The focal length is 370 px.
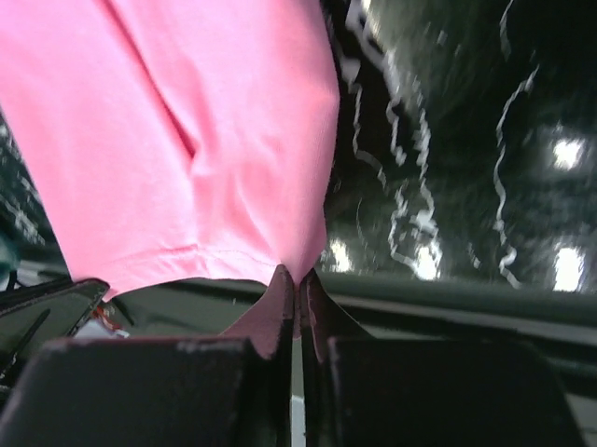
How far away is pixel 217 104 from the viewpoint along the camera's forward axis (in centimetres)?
16.3

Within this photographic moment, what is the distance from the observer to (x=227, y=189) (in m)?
0.180

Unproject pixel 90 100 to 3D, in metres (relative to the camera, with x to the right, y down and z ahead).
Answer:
(-0.117, -0.070, 0.199)

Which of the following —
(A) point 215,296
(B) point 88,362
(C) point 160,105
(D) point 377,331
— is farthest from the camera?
(A) point 215,296

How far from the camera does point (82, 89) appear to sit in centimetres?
19.8

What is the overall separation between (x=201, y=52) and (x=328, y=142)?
69 mm

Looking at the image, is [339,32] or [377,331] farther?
[377,331]

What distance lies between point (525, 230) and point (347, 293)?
104 mm

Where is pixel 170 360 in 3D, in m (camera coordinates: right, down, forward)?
(-0.012, 0.012, 0.033)

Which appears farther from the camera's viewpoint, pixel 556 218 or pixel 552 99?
pixel 556 218

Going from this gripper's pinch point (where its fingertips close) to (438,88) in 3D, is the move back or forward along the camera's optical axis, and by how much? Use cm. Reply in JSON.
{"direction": "back", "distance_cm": 2.7}

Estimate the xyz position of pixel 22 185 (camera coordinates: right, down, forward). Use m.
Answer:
(-0.286, -0.043, 0.370)

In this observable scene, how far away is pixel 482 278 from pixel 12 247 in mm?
610

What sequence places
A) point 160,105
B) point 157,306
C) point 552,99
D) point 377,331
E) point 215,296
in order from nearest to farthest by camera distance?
1. point 552,99
2. point 160,105
3. point 377,331
4. point 215,296
5. point 157,306

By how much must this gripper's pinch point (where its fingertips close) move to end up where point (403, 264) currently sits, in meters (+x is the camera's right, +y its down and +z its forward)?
(0.051, -0.002, 0.029)

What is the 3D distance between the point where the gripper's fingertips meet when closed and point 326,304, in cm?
4.9

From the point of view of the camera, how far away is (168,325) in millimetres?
398

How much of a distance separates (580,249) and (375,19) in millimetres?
109

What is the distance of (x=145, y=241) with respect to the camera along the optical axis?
23.4 cm

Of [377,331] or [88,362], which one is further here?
[377,331]

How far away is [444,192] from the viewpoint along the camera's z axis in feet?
0.474

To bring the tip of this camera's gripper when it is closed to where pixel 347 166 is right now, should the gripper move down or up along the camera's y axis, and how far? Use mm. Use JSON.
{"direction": "up", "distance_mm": 46}

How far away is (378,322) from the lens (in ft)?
0.717

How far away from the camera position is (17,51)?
0.663 feet

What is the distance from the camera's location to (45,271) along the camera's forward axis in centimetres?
52.6

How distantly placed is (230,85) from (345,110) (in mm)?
50

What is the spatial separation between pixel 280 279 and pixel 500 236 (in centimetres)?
8.9
